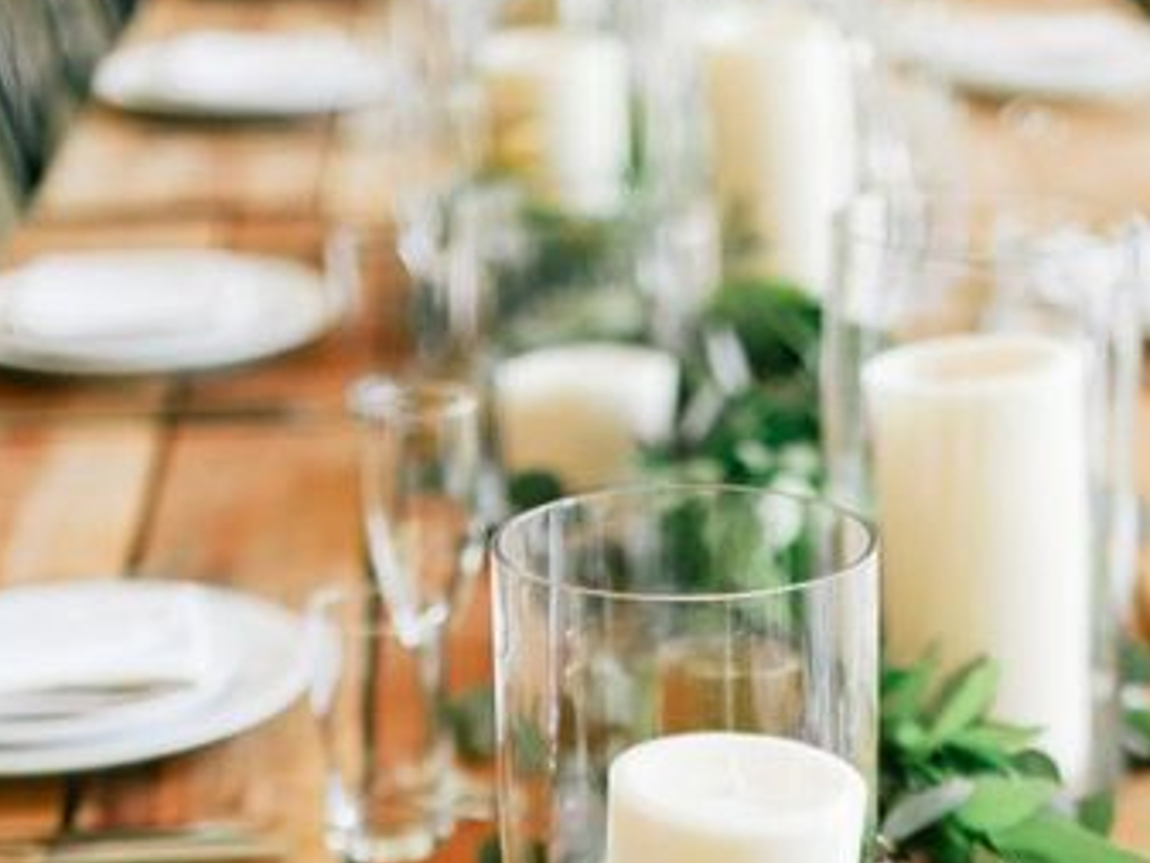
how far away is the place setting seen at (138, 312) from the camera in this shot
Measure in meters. 3.064
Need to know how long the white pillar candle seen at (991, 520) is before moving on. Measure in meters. 0.207
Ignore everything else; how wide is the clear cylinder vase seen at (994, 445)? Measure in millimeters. 139
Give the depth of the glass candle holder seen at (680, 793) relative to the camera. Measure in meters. 1.936
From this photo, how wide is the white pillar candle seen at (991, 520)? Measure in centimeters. 9.6
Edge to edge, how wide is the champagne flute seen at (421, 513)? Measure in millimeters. 55
